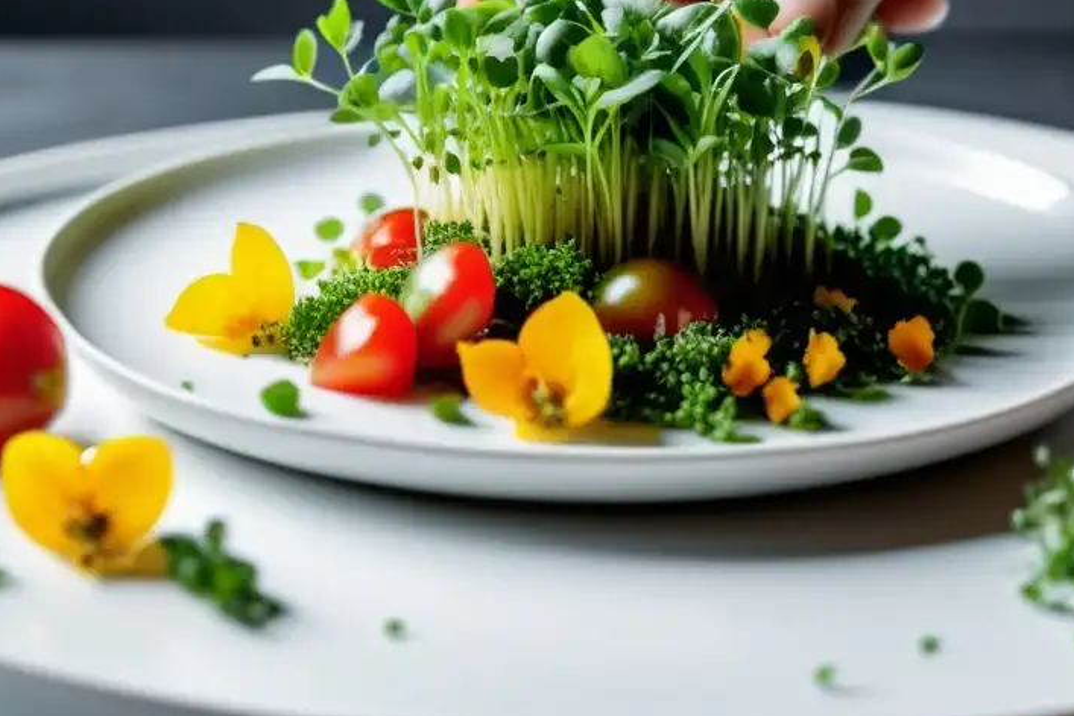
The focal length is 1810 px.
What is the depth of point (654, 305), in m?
0.369
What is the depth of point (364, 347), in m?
0.339
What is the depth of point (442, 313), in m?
0.355
